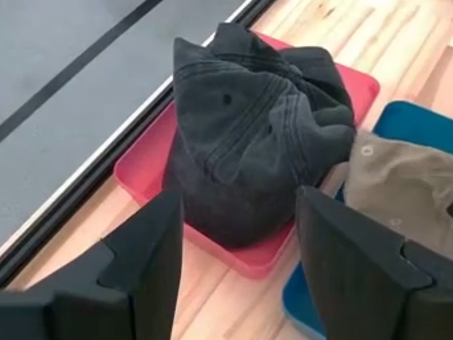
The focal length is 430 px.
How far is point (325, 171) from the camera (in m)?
0.37
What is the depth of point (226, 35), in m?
0.44
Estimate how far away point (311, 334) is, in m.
0.34
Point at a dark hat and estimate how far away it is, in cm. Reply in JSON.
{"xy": [266, 131], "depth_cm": 39.0}
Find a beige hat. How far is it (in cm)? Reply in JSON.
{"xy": [408, 179], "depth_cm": 32.7}
